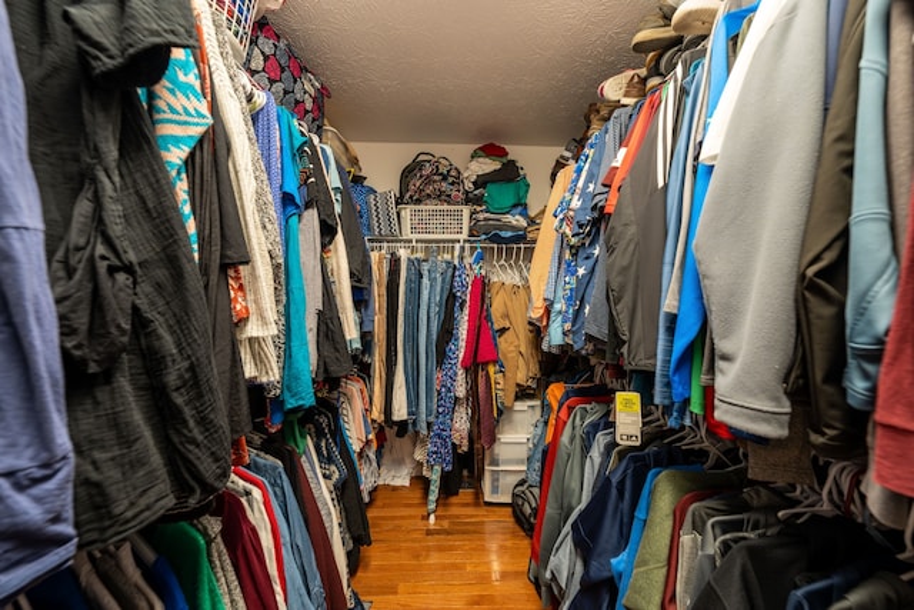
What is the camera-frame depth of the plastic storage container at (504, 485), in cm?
228.5
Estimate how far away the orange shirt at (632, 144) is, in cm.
103.4
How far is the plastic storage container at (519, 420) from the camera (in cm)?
228.9
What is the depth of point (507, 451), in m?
2.281
